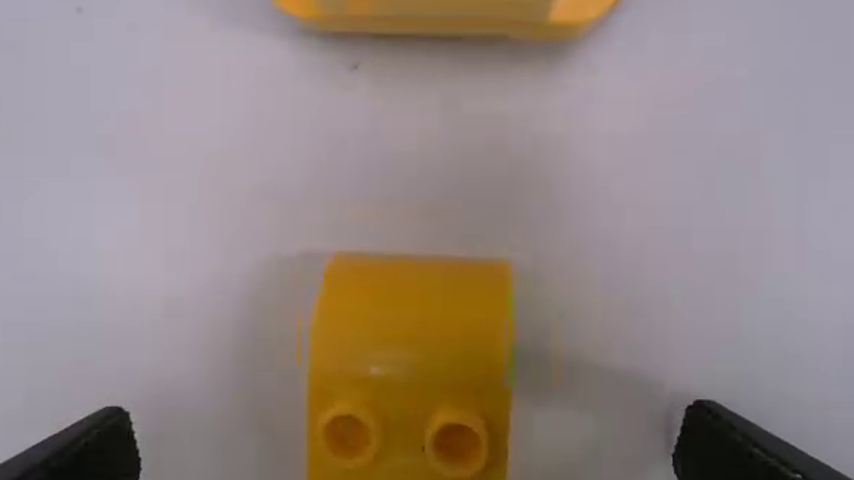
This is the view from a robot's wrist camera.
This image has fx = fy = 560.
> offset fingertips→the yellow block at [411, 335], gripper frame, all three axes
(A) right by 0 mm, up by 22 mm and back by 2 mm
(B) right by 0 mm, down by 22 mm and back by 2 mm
A
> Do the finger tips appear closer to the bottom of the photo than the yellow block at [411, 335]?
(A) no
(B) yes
B
